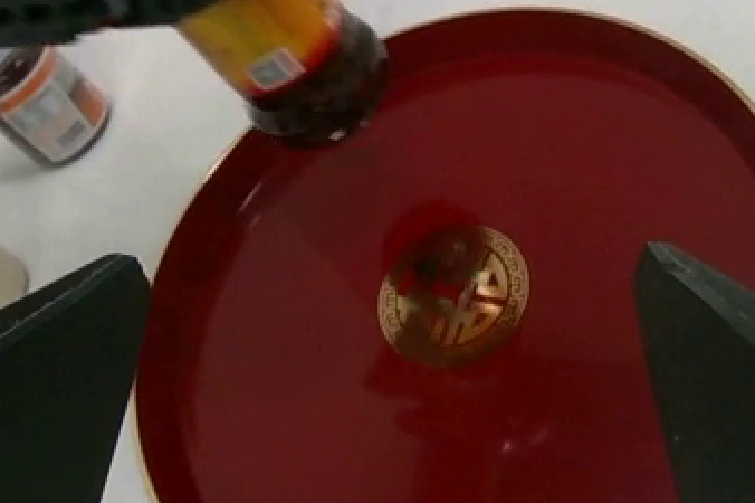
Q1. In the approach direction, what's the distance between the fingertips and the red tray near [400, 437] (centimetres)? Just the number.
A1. 6.3

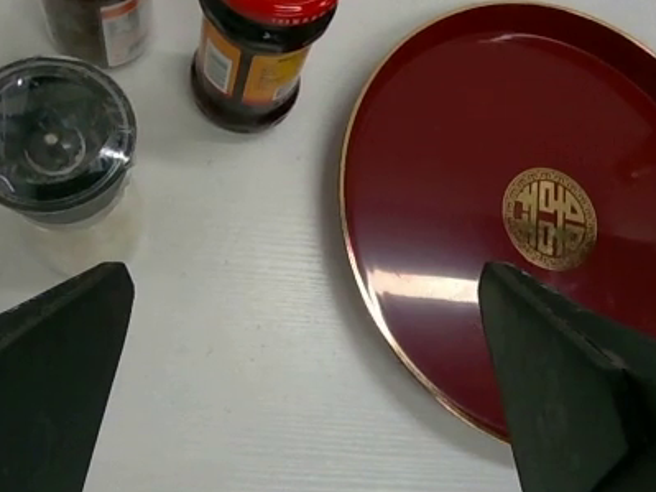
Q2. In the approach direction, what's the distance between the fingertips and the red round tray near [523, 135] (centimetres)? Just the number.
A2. 23.3

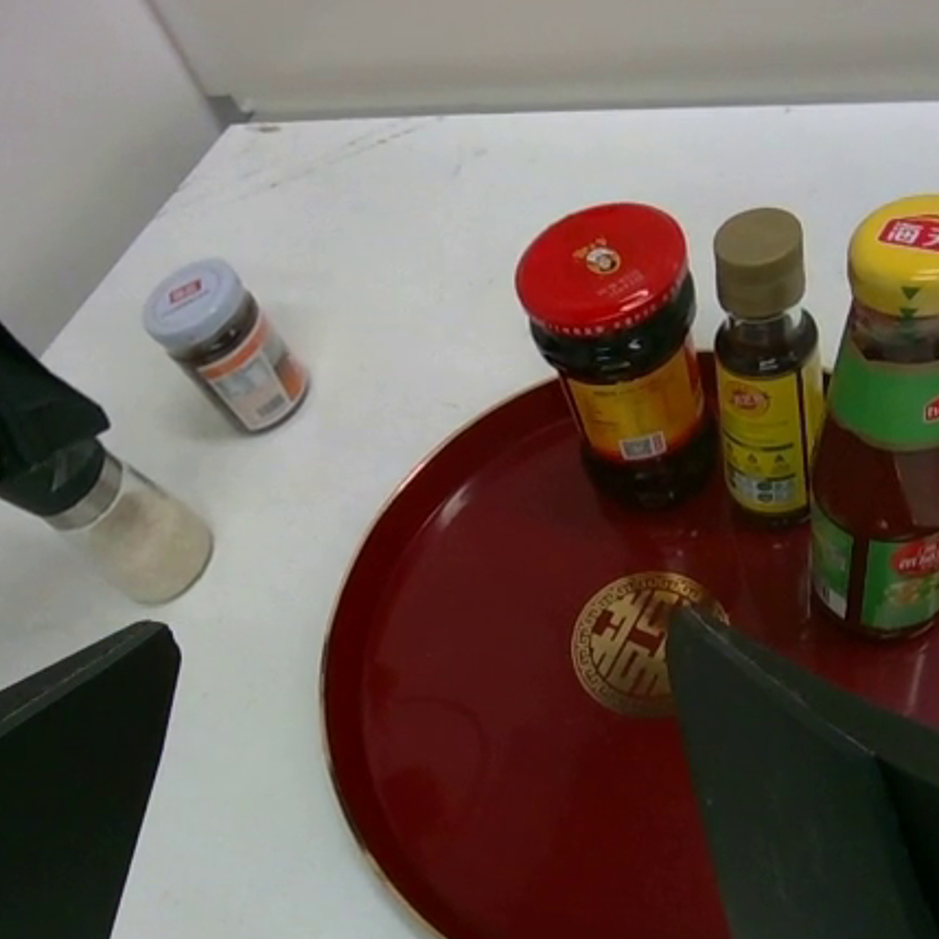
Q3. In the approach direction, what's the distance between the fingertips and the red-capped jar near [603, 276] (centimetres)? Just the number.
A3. 19.5

